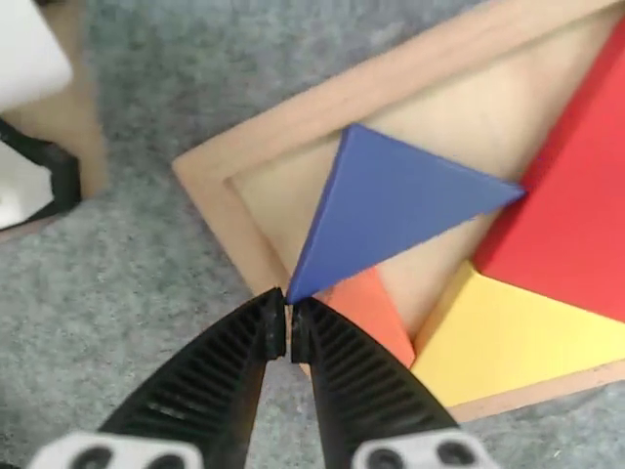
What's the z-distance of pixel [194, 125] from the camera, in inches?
Approximately 4.6 in.
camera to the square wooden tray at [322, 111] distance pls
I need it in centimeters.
Approximately 11.3 cm.
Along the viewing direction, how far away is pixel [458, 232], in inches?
Approximately 5.1 in.
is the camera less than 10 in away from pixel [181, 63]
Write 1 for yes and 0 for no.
1
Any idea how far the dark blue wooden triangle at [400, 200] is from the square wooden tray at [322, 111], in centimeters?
Approximately 3.1 cm.
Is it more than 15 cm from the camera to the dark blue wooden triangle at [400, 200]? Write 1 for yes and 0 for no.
0
